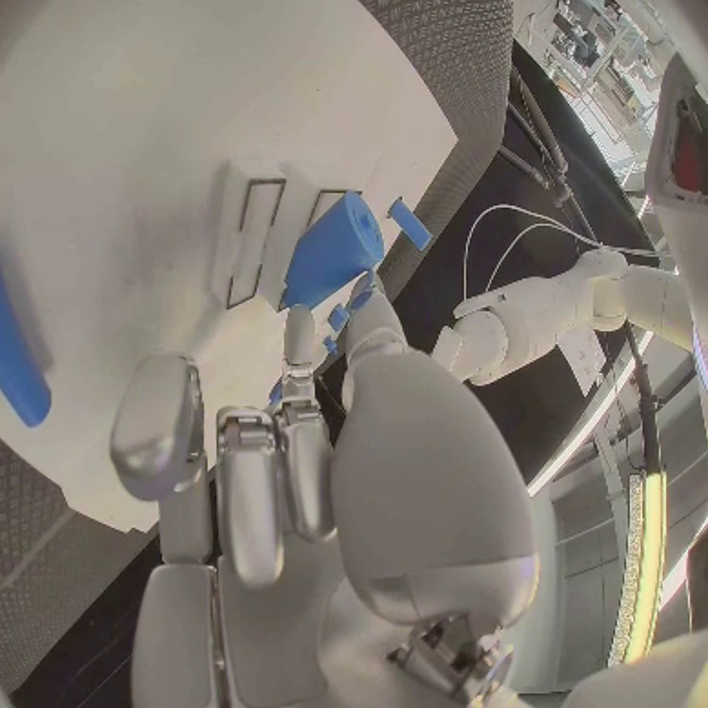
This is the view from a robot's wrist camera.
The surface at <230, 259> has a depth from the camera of 9.3cm.
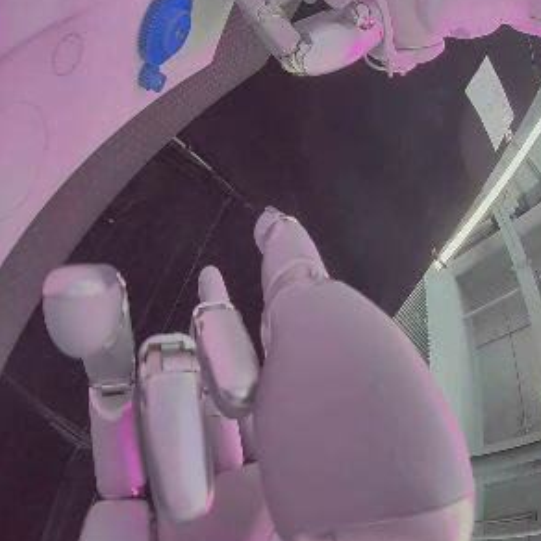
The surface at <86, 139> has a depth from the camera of 17.0cm.
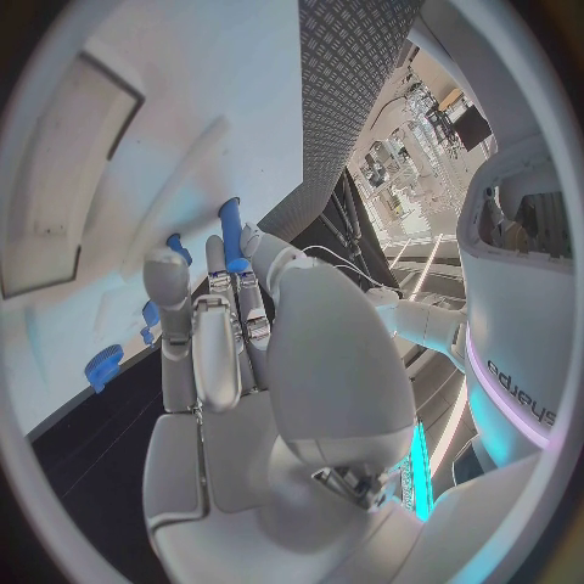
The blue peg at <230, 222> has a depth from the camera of 11.6cm.
